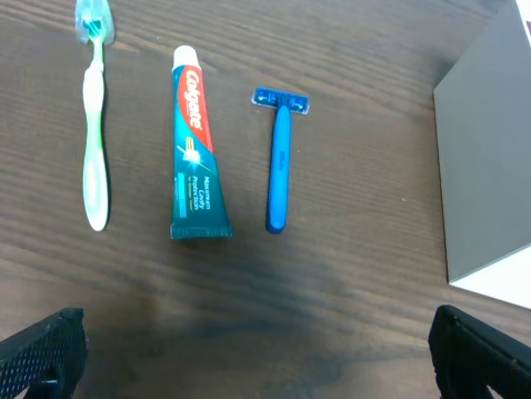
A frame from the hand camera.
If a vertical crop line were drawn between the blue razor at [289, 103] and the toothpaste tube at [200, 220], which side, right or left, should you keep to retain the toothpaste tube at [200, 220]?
left
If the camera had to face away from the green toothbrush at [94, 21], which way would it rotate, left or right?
right
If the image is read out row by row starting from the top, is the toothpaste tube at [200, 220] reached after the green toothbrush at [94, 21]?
yes
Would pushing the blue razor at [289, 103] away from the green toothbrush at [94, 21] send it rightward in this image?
yes
